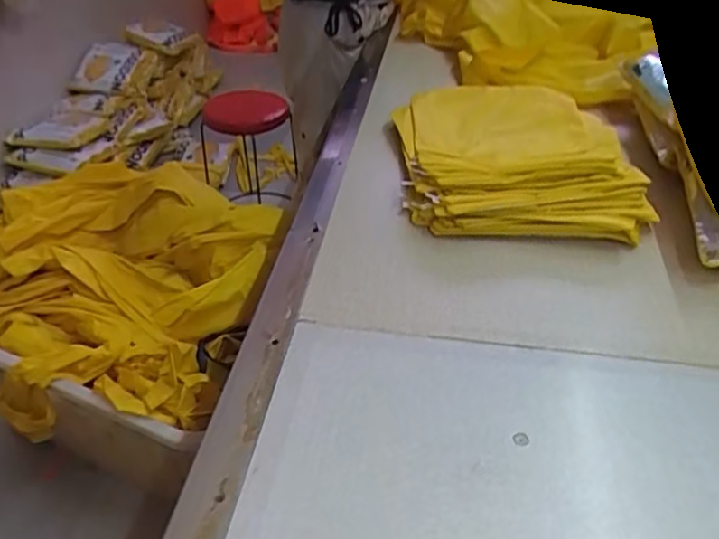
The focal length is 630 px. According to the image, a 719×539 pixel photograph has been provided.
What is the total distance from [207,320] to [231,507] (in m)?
0.64

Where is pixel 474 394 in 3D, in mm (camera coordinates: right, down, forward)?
(111, 120, 605)

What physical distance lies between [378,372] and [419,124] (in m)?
0.47

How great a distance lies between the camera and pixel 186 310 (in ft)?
3.61

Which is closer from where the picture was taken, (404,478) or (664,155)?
(404,478)

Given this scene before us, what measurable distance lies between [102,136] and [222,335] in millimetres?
1232

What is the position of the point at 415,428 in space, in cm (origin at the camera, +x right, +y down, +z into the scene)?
(5.1, 14.4, 57.4)

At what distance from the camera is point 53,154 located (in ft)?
6.13

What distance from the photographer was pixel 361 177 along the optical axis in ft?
2.89

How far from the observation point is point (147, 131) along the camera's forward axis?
2.21 metres

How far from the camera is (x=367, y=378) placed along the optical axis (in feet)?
2.02

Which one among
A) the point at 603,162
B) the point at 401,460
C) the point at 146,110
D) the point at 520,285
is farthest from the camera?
the point at 146,110

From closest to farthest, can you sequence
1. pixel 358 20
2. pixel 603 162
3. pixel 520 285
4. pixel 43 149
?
pixel 520 285, pixel 603 162, pixel 358 20, pixel 43 149

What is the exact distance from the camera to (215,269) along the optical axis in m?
1.35

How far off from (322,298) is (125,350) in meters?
0.66

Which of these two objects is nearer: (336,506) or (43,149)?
(336,506)

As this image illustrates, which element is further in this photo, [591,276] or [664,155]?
[664,155]

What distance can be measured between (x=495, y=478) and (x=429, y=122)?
0.59 metres

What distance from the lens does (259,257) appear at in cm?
120.2

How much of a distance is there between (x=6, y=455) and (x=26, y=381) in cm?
42.6

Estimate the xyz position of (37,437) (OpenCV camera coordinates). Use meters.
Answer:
(-0.602, 0.313, 1.179)

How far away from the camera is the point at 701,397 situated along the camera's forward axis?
0.61 m

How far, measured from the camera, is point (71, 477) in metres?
1.38
